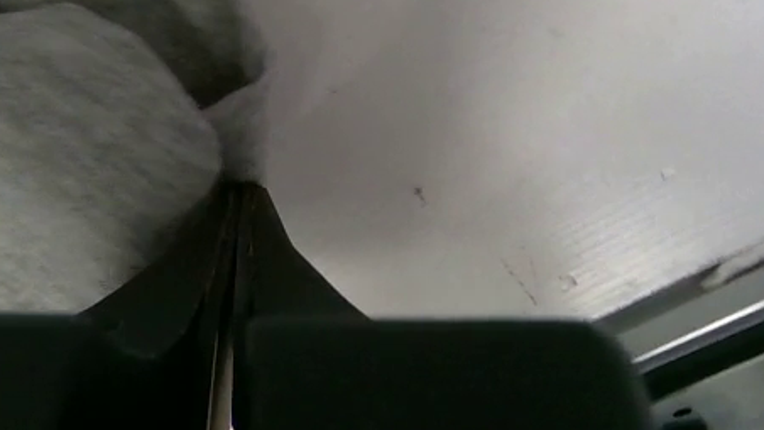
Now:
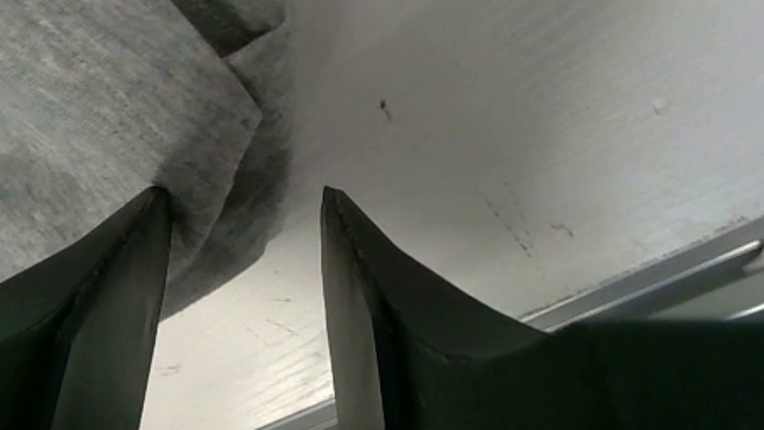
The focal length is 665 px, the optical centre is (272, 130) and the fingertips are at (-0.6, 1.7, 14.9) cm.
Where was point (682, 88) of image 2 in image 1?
[692, 158]
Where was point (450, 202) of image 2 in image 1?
[470, 267]
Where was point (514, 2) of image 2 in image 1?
[553, 97]
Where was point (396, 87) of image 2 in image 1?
[433, 175]
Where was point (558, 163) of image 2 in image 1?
[572, 227]
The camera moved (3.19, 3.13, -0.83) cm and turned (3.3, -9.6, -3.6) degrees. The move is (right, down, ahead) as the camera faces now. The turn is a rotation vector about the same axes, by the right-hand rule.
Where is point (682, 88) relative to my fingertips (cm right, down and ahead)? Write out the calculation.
Same point in image 1: (692, 158)
Lens distortion: small
With the camera's turn undone = (692, 158) rotated by (-3.3, 9.6, 3.6) degrees = (867, 237)
Disparity in x = 867 − 682 = 185 px
Pixels from centre = 867 − 272 = 595 px
Depth = (focal length × move right − pixels from centre × move ahead) ÷ disparity = (665 × 3.19 − 595 × (-0.83)) ÷ 185 = (2121.35 − (-493.85)) ÷ 185 = 2615.2 ÷ 185 = 14.1 cm
Right of the camera = (x − centre x) × depth ÷ focal length = (682 − 272) × 14.1 ÷ 665 = 8.7 cm
Down from the camera = (y − centre y) × depth ÷ focal length = (88 − 130) × 14.1 ÷ 665 = -0.9 cm
Offset = (right, down, depth) − fingertips = (8.7, -0.9, 14.1) − (-0.6, 1.7, 14.9) = (9.3, -2.6, -0.8) cm
Is that point where the fingertips would close? no
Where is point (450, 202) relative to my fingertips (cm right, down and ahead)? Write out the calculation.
Same point in image 1: (470, 267)
Lens distortion: small
With the camera's turn undone = (470, 267) rotated by (-3.3, 9.6, 3.6) degrees = (592, 335)
Disparity in x = 592 − 450 = 142 px
Pixels from centre = 592 − 272 = 320 px
Depth = (focal length × move right − pixels from centre × move ahead) ÷ disparity = (665 × 3.19 − 320 × (-0.83)) ÷ 142 = (2121.35 − (-265.6)) ÷ 142 = 2386.95 ÷ 142 = 16.8 cm
Right of the camera = (x − centre x) × depth ÷ focal length = (450 − 272) × 16.8 ÷ 665 = 4.5 cm
Down from the camera = (y − centre y) × depth ÷ focal length = (202 − 130) × 16.8 ÷ 665 = 1.8 cm
Offset = (right, down, depth) − fingertips = (4.5, 1.8, 16.8) − (-0.6, 1.7, 14.9) = (5.1, 0.1, 1.9) cm
Is that point where the fingertips would close? no
